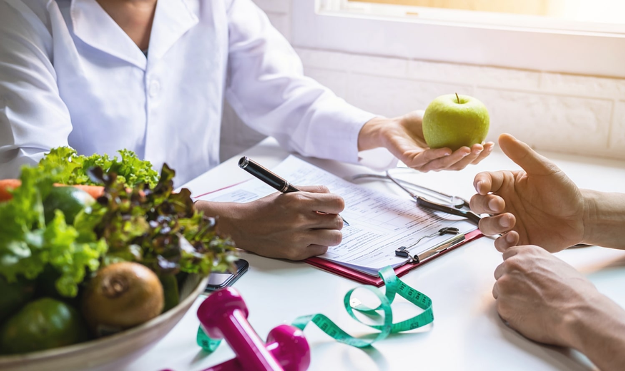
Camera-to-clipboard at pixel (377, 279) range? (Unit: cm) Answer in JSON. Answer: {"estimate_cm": 90.2}
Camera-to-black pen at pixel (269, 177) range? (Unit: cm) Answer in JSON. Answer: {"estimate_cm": 96.8}
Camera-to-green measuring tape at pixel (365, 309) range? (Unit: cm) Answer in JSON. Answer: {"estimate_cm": 85.3}
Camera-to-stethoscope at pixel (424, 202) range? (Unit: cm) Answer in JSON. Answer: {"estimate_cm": 108.4}
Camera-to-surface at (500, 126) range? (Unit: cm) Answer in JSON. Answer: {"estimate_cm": 141.2}
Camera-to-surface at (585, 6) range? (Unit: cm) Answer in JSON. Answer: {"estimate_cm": 137.2}
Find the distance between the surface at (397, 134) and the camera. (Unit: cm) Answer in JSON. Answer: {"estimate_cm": 119.8}
